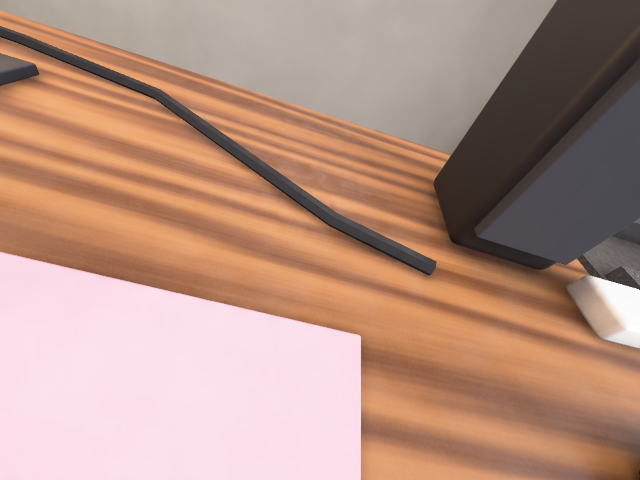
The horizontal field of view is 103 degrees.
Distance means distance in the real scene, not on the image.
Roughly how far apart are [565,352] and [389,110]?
1.404 metres

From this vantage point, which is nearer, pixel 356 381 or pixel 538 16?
pixel 356 381

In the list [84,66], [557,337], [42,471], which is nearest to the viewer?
[42,471]

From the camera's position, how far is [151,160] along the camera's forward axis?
0.822 feet

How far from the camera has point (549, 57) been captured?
0.211 m

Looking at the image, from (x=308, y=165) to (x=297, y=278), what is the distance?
170 mm

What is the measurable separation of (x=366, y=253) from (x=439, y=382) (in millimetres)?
113

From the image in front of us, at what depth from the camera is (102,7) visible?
47.18 inches

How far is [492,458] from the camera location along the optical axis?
151 mm

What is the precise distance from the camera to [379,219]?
281mm

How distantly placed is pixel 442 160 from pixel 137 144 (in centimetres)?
43.9

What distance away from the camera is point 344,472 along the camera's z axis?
0.126 m

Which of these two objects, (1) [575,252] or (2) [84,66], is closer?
(1) [575,252]

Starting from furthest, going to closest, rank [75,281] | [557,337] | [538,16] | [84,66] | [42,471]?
1. [538,16]
2. [84,66]
3. [557,337]
4. [75,281]
5. [42,471]

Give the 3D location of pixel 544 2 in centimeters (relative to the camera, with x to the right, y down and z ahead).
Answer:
(90.1, -95.3, 102.5)

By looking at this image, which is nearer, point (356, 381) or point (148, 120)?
point (356, 381)

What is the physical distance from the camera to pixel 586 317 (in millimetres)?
252

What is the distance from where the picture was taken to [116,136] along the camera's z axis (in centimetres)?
26.2

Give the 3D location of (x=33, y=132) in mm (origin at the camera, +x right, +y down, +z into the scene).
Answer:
(-264, -99, 235)

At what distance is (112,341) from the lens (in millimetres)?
138

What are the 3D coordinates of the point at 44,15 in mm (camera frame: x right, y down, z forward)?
(-1344, -1095, 1246)

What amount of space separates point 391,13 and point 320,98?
0.460m

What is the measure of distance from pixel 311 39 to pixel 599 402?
1479 millimetres
